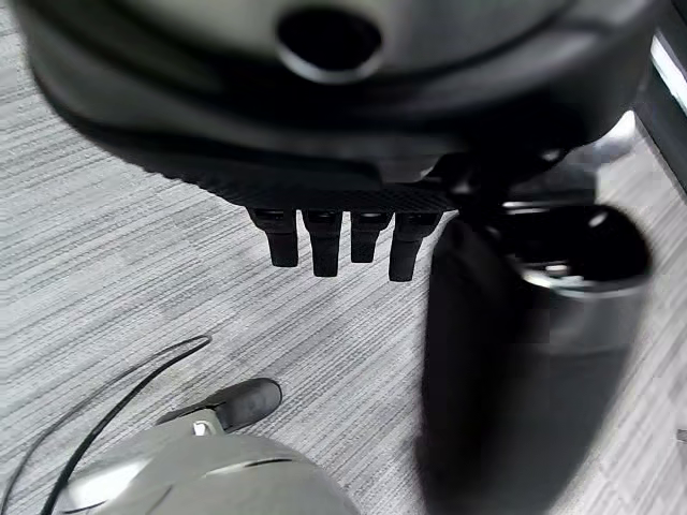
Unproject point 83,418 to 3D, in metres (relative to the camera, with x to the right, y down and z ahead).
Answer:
(-0.416, 0.225, 0.489)

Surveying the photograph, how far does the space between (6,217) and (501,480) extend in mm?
732

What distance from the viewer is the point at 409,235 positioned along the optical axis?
0.138 meters

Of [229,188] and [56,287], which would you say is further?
[56,287]

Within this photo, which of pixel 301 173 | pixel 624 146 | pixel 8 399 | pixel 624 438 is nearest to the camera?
pixel 301 173

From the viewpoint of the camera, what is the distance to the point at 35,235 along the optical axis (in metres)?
0.507

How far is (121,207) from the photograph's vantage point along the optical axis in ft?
1.854

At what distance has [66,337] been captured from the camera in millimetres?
501

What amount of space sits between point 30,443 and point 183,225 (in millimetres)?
394

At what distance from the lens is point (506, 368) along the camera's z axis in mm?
98

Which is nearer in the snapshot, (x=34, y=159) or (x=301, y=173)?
(x=301, y=173)

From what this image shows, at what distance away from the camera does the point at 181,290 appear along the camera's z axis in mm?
562

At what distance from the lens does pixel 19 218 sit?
0.510m

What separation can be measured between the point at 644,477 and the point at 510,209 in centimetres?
119.3

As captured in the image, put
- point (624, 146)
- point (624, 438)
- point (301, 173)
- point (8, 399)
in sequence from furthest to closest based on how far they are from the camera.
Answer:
point (624, 438)
point (8, 399)
point (624, 146)
point (301, 173)

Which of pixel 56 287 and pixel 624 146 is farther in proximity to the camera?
pixel 56 287

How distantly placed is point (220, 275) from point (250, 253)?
0.217ft

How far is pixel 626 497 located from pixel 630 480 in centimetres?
4.4

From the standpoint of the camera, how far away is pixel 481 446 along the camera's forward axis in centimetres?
11.1

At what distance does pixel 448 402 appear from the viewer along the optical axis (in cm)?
11.6

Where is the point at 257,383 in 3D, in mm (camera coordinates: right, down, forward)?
(-177, 198, 565)

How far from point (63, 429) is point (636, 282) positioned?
0.688 meters

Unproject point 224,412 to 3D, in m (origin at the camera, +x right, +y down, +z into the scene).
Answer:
(-0.212, 0.226, 0.516)
